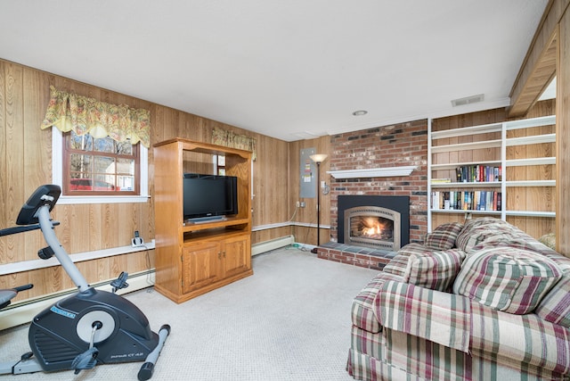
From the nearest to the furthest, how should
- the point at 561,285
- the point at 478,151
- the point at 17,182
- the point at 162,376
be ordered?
the point at 561,285 → the point at 162,376 → the point at 17,182 → the point at 478,151

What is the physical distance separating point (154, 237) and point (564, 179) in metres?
3.76

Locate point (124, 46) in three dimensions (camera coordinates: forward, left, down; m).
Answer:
(1.93, 1.30, -1.16)

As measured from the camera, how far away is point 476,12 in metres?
1.58

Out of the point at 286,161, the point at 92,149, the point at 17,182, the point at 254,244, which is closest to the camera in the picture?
the point at 17,182

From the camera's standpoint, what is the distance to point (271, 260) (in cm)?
416

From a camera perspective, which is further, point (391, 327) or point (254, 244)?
point (254, 244)

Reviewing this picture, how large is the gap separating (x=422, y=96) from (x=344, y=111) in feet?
3.27

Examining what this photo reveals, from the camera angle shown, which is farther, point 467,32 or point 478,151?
point 478,151

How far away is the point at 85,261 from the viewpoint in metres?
2.51

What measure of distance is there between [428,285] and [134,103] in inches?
139

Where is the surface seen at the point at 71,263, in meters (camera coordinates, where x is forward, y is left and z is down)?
(1.72, 1.54, 0.53)

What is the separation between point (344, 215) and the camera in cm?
449

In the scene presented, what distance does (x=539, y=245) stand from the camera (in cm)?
155

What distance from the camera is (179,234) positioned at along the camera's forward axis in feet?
8.68

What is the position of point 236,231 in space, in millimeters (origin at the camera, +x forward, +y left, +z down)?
(3422, 694, 585)

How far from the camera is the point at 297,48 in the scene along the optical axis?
196 centimetres

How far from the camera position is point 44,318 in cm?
163

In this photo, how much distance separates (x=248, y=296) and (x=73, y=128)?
2580mm

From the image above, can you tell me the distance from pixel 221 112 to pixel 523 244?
138 inches

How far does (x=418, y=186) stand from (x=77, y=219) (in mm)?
4489

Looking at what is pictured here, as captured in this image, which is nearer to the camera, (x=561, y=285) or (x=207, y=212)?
(x=561, y=285)

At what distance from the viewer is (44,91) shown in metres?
2.36
